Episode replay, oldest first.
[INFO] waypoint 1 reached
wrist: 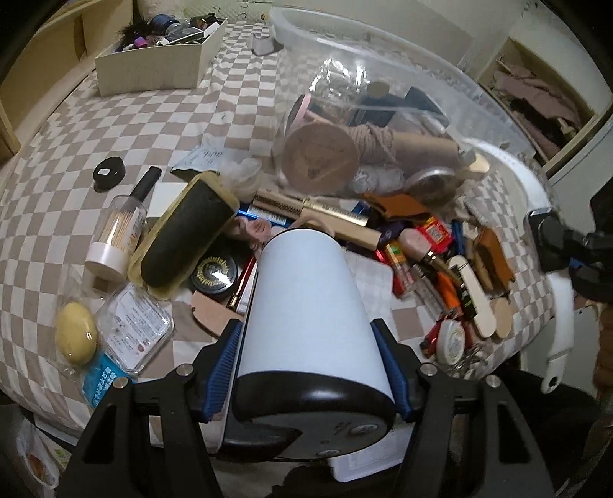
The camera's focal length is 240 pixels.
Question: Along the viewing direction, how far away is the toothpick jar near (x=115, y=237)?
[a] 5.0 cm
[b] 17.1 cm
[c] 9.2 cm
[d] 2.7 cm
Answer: b

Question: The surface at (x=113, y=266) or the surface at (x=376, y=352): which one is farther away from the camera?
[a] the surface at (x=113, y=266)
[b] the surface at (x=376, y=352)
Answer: a

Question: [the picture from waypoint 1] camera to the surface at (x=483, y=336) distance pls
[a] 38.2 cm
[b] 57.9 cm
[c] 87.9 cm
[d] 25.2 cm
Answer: d

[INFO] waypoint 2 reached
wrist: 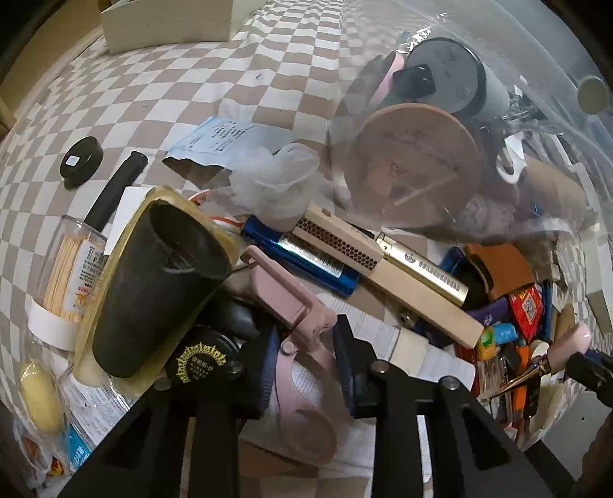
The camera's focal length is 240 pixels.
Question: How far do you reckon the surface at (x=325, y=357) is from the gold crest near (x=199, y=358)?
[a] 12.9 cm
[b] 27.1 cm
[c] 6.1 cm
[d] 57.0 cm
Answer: c

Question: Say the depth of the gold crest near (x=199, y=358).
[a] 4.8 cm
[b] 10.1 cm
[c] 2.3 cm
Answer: b

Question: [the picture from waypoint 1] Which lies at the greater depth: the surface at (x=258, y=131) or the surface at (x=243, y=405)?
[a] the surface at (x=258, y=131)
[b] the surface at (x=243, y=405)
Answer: a

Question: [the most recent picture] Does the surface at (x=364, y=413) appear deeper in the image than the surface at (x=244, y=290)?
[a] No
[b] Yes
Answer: a

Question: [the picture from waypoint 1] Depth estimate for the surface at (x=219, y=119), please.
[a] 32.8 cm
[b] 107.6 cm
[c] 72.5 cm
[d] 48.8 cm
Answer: a

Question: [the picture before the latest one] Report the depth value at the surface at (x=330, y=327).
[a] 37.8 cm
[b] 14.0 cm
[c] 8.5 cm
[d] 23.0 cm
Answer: c

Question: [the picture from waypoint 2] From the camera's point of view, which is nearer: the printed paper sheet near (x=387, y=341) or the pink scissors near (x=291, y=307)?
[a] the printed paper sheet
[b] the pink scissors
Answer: b

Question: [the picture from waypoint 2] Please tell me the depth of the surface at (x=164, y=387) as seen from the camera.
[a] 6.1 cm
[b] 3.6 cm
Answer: a

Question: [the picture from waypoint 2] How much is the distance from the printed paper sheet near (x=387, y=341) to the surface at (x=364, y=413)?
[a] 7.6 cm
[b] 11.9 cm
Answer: a

